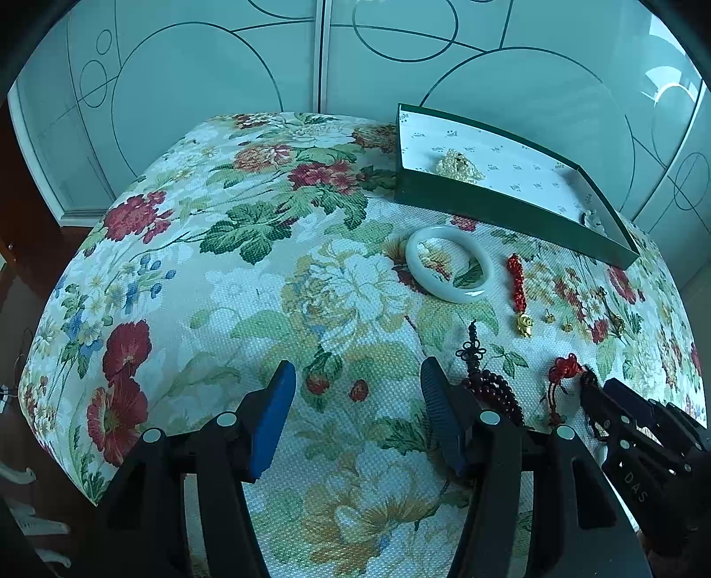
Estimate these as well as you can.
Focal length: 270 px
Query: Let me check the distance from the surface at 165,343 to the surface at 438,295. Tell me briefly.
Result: I'd say 18.3 centimeters.
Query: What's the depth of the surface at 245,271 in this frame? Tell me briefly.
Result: That's 17.6 centimeters.
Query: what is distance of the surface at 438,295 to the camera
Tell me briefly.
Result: Looks like 17.4 centimeters.
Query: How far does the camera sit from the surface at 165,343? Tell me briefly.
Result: Approximately 14.2 centimeters.
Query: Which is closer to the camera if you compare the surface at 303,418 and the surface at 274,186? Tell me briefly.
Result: Closer: the surface at 303,418
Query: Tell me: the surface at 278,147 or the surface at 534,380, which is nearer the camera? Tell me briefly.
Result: The surface at 534,380 is closer.
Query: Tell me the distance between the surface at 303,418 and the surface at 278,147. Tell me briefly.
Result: Roughly 28.1 centimeters in a straight line.
